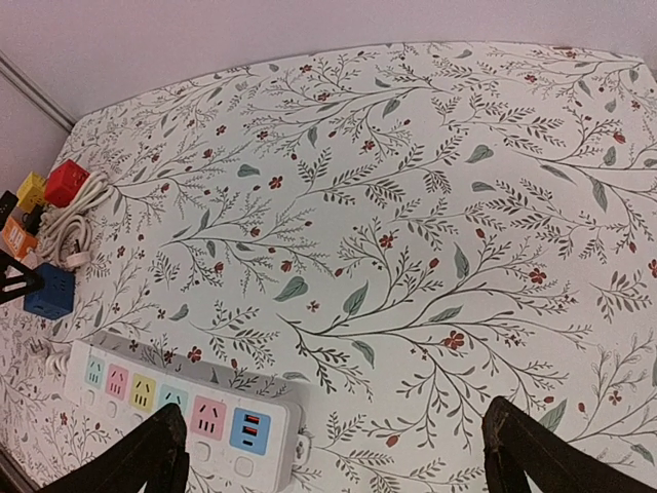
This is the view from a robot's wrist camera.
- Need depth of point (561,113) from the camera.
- Point (561,113) has a depth from the camera of 31.0 centimeters.
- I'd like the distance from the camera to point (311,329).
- The camera sees point (311,329) at a depth of 29.8 centimeters.
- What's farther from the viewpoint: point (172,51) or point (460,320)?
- Between point (172,51) and point (460,320), the greater distance from the camera belongs to point (172,51).
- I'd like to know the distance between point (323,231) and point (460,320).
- distance from point (323,231) to point (460,320) is roughly 15.0 centimeters
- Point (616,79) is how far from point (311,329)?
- The vector from point (311,329) to point (616,79) has a length of 47.3 centimeters.
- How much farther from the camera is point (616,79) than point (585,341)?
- The camera's distance to point (616,79) is greater than its distance to point (585,341) by 8.0 centimeters.
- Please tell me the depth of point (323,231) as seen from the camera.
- The estimated depth of point (323,231) from the camera is 33.3 centimeters.
